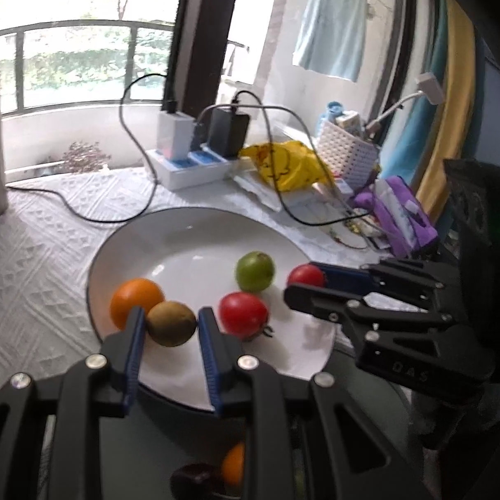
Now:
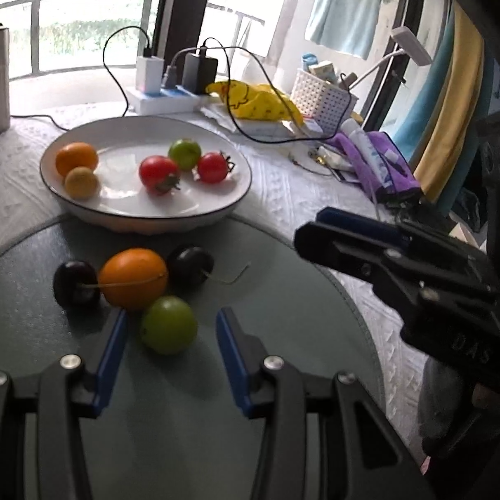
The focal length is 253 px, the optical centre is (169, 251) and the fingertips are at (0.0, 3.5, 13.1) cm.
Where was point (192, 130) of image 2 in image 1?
[248, 227]
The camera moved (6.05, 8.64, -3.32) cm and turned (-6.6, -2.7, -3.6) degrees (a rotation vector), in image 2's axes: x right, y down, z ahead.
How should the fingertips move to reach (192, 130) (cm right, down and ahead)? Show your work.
In image 1: (248, 227)
Lens distortion: large, but it has little effect on this depth
With the camera's turn undone = (248, 227) rotated by (6.6, 2.7, 3.6) degrees = (265, 202)
Parallax in x = 265 - 192 = 73 px
Pixels from centre = 265 - 169 = 96 px
Depth = (focal length * move right - pixels from centre * move ahead) / parallax = (253 * 6.05 - 96 * (-3.32)) / 73 = (1530.65 - (-318.72)) / 73 = 1849.37 / 73 = 25.3 cm
Right of the camera ≈ 2.6 cm
Down from the camera ≈ -13.2 cm
From the fingertips = (right, down, depth) - fingertips = (2.6, -13.2, 25.3) - (0.0, 3.5, 13.1) = (2.6, -16.7, 12.2) cm
Between the fingers? no
